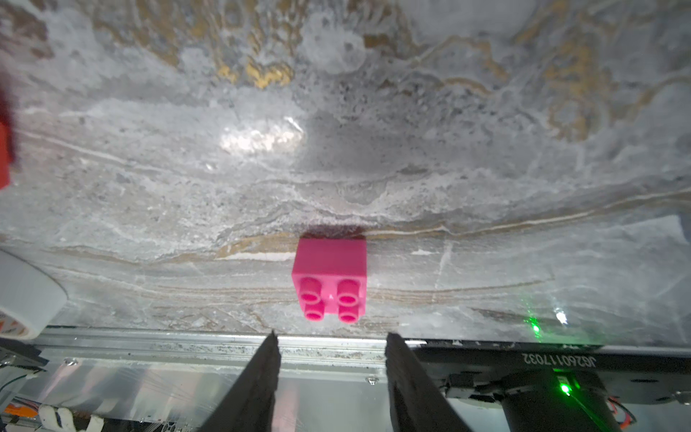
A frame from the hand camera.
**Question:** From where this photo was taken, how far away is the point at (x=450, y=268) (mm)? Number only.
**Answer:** 120

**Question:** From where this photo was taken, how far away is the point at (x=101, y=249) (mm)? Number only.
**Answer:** 135

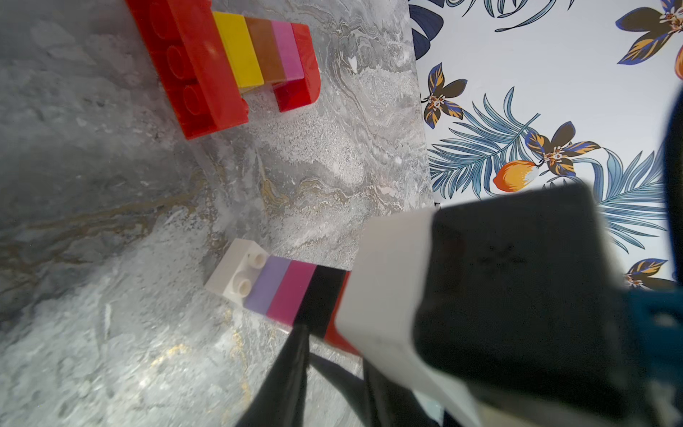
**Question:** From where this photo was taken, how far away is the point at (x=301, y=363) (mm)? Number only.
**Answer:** 86

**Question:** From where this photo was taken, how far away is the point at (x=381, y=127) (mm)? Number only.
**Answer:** 312

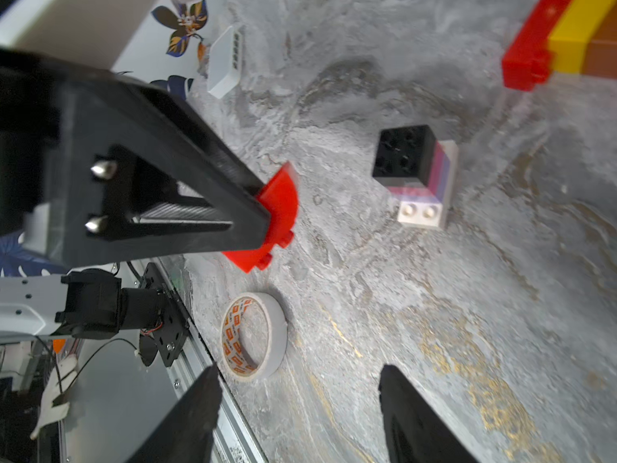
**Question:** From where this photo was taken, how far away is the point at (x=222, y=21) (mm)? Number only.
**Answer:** 544

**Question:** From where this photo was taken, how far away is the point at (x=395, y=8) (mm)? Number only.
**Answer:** 286

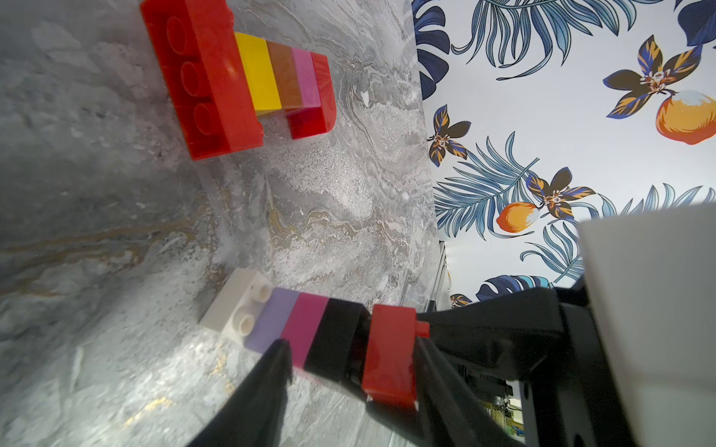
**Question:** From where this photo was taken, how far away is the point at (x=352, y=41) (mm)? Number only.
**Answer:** 262

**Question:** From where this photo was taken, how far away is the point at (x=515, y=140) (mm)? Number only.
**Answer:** 550

